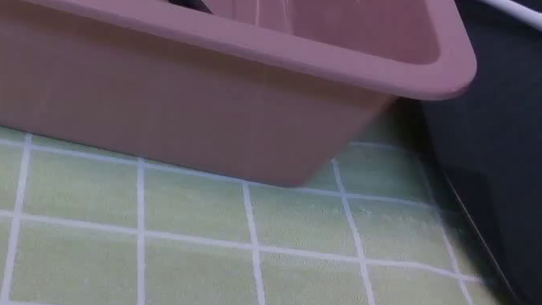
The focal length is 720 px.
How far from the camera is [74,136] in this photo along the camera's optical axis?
29.4cm

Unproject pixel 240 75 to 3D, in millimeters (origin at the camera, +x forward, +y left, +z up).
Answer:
(259, 11, 27)

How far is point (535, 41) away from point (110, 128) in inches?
13.15

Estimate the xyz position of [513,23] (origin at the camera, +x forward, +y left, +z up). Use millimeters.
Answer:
(521, -163, 86)

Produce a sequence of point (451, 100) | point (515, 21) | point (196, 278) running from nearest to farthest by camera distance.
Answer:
point (196, 278) → point (451, 100) → point (515, 21)

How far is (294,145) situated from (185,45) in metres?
0.072

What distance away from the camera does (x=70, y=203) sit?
27.5 cm

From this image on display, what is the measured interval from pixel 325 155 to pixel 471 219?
0.072 m

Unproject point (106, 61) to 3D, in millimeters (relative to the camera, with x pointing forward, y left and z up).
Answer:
(254, 58, 33)

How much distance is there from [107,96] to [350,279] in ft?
0.402

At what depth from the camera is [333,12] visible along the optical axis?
38.7 centimetres

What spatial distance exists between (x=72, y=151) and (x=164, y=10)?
91mm

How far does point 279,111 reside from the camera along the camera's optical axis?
0.908 ft

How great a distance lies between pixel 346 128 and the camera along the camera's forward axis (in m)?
0.286

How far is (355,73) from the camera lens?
0.247 m

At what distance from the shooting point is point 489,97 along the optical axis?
438 millimetres

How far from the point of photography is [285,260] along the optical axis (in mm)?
293

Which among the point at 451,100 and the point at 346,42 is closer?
the point at 346,42

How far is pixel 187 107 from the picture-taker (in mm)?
276

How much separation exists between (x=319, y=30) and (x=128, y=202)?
159mm

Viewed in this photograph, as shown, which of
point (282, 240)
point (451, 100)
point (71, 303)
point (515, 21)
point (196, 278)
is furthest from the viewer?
point (515, 21)

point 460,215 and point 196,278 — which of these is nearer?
point 196,278

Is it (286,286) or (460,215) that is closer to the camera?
(286,286)
